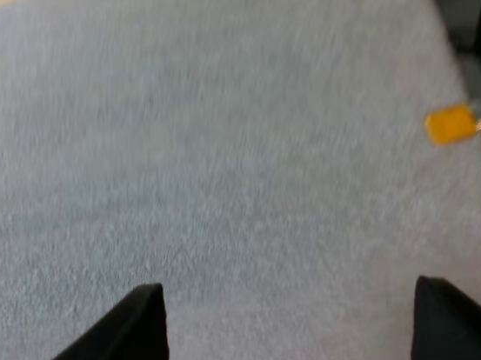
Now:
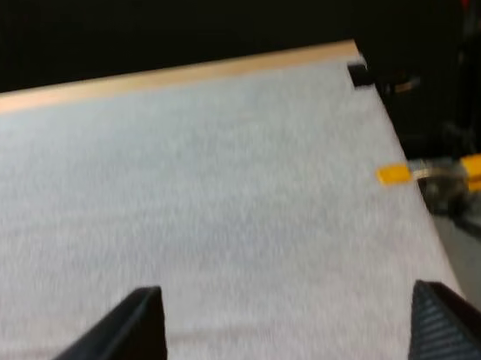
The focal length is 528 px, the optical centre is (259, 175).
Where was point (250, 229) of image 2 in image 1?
[259, 226]
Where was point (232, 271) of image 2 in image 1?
[244, 299]
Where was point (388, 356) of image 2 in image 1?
out of view
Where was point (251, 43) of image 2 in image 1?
out of view
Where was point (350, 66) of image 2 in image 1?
out of view
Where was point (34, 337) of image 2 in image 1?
out of view
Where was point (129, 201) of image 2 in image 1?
[95, 181]
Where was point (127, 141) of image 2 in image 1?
[77, 77]
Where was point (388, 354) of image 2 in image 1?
out of view
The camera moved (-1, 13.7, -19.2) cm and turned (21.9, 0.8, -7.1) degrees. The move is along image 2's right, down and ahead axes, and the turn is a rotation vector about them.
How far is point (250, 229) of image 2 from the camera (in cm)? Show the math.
Same point in image 1: (259, 226)
Lens distortion: small
Without the rotation = (259, 226) rotated by (-21.9, -0.8, 7.1) degrees = (230, 447)
Parallax in y = 447 - 229 = 218 px
Pixels from centre = 447 - 175 = 272 px
Depth = (focal length * move down - pixels from centre * move ahead) / parallax = (528 * 13.7 - 272 * (-19.2)) / 218 = (7233.6 - (-5222.4)) / 218 = 12456 / 218 = 57.1 cm
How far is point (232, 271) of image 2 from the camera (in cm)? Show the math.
Same point in image 1: (244, 299)
Lens distortion: small
Without the rotation = (244, 299) rotated by (-21.9, -0.8, 7.1) degrees = (201, 542)
Parallax in y = 542 - 271 = 271 px
Pixels from centre = 542 - 175 = 367 px
Depth = (focal length * move down - pixels from centre * move ahead) / parallax = (528 * 13.7 - 367 * (-19.2)) / 271 = (7233.6 - (-7046.4)) / 271 = 14280 / 271 = 52.7 cm
